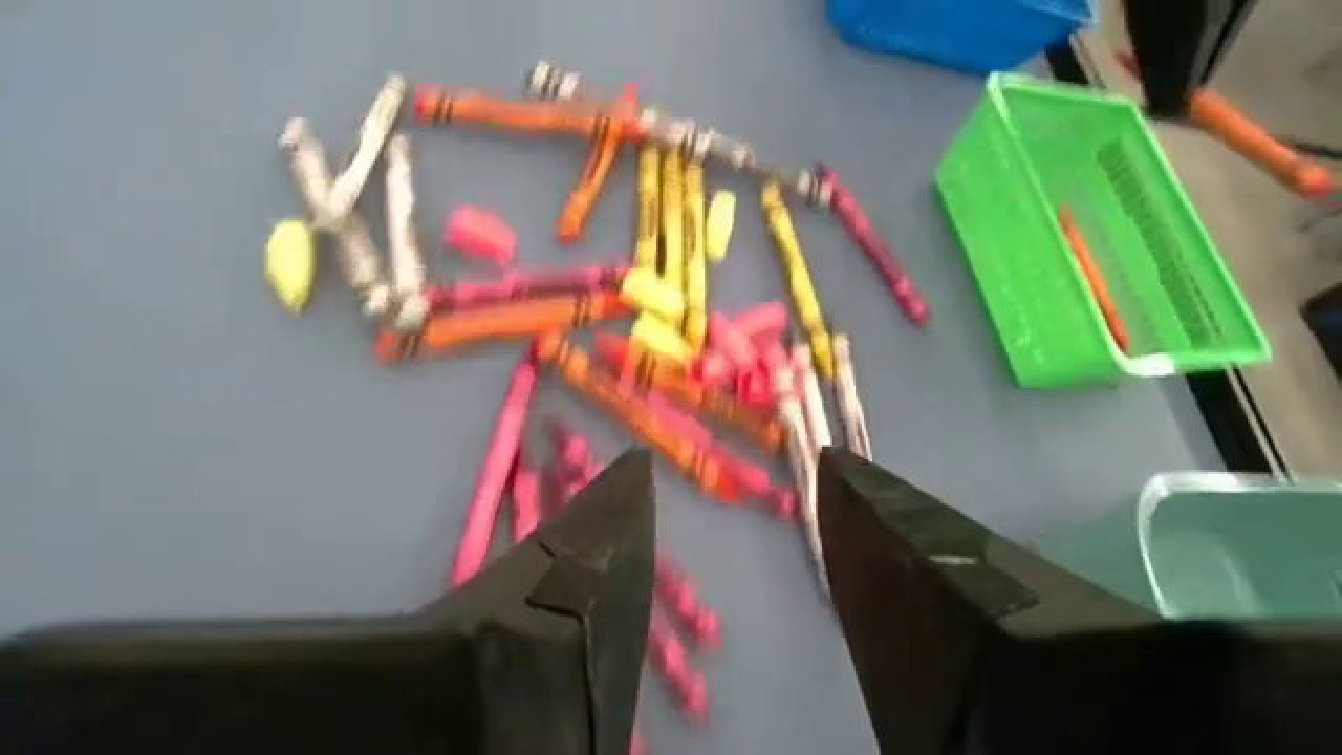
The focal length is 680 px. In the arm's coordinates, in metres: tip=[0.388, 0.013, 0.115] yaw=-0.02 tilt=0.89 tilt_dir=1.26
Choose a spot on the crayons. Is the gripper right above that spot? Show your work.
Crayons: pixel (556, 317)
Going straight down, the gripper lands at: (571, 607)
Error right in the picture ≈ -0.014 m
Error up in the picture ≈ 0.097 m
Picture right, in the arm's axes = (cos(yaw), sin(yaw)) = (cos(-0.02), sin(-0.02)) = (1.000, -0.020)
Picture up, in the arm's axes = (-sin(yaw), cos(yaw)) = (0.020, 1.000)
Move = error right × picture right + error up × picture up = -0.014 × (1.000, -0.020) + 0.097 × (0.020, 1.000) = (-0.012, 0.097) m
New position = tip + move = (0.388, 0.013) + (-0.012, 0.097) = (0.376, 0.110) m
Length of the move = √((-0.012)² + 0.097²) = 0.098 m
Lined up (within 0.02 m)? 0.098 ≥ 0.02, so no
